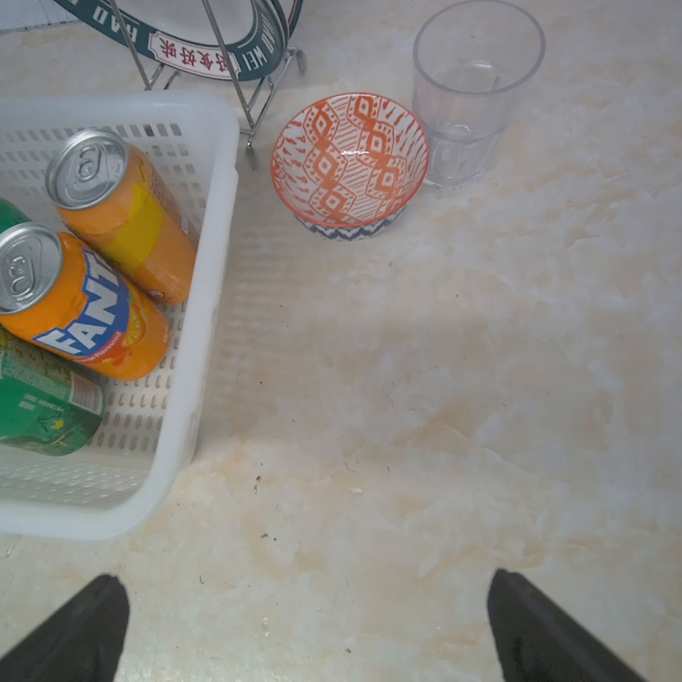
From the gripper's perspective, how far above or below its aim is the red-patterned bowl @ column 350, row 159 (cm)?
up: 8.3

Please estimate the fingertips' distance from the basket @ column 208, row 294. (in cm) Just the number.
14.8

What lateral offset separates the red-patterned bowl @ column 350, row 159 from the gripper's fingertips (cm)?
right: 3.2

